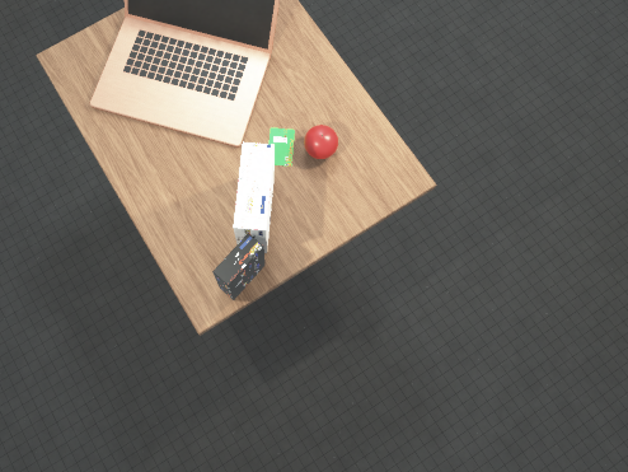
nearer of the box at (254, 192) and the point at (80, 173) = the box at (254, 192)
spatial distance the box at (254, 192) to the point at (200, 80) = 0.39 m
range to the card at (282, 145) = 1.47 m
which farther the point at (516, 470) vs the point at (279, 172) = the point at (516, 470)
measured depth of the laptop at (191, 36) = 1.51 m
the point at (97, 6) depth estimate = 2.20 m
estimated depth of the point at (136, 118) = 1.45 m
